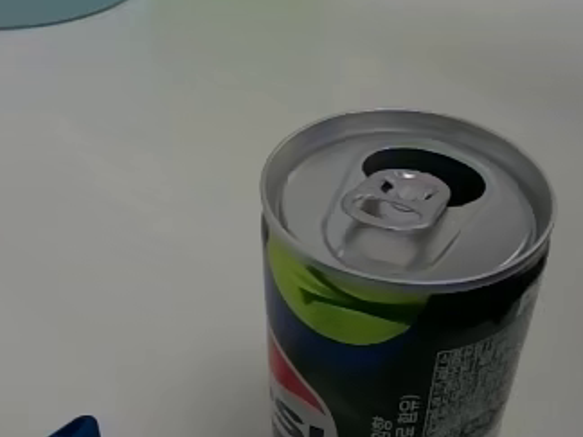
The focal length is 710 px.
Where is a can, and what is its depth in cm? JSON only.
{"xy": [402, 290], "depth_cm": 10.9}
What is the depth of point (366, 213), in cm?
12.4
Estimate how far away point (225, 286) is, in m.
0.247
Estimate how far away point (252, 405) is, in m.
0.209
